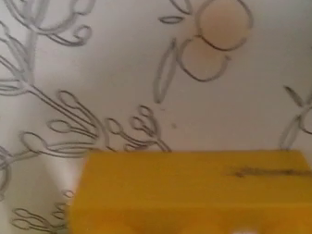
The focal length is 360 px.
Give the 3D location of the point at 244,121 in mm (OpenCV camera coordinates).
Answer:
(19, 1, 77)

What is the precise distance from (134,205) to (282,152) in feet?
0.116

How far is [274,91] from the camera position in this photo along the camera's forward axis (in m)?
0.073

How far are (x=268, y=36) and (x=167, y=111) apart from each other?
25 mm

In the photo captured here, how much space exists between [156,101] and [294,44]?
0.098 feet

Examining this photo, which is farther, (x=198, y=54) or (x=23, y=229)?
(x=23, y=229)

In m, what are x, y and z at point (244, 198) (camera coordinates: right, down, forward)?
(0.016, 0.015, 0.066)

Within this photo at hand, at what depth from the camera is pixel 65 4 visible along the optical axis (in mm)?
68

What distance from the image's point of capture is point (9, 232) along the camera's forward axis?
92 mm

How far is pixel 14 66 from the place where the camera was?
0.240 ft

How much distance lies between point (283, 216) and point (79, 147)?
0.147 ft

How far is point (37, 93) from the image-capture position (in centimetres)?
7.6

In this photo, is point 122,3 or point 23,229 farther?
point 23,229

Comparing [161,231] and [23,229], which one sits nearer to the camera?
[161,231]

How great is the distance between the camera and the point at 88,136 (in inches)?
3.13

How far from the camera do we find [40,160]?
83 millimetres

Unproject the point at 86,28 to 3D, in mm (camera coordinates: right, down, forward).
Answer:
(-13, -17, 69)

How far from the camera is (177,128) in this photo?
78 millimetres

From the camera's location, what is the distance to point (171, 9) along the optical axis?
67mm

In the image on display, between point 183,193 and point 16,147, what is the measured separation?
1.54 inches
